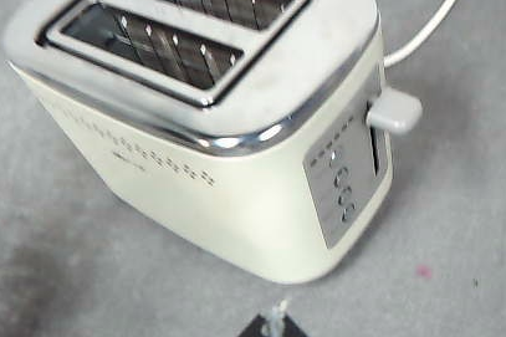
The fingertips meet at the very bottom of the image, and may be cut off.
- the toaster at pixel 211,95 left/right of gripper: left
- the toaster at pixel 211,95 along-axis offset from the gripper tips (centimeters): 20
- Fingers up or down in cam image for the toaster at pixel 211,95: up
